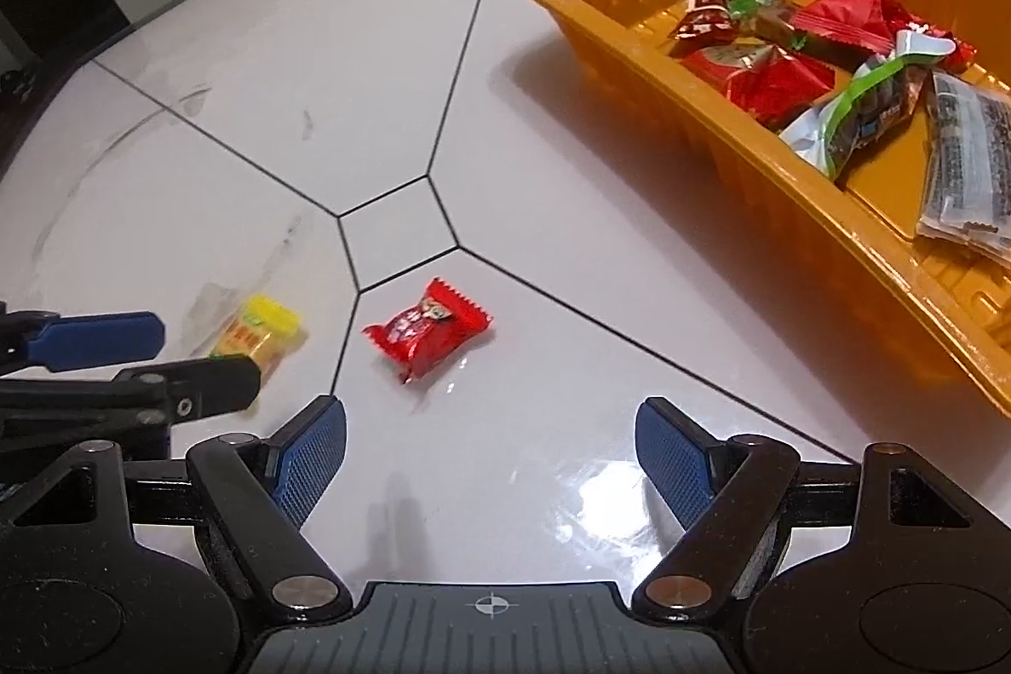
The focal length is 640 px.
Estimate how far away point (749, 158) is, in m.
0.164
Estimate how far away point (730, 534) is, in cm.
6.7
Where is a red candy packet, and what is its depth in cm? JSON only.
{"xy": [442, 321], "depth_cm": 21.9}
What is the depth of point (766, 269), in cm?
21.8
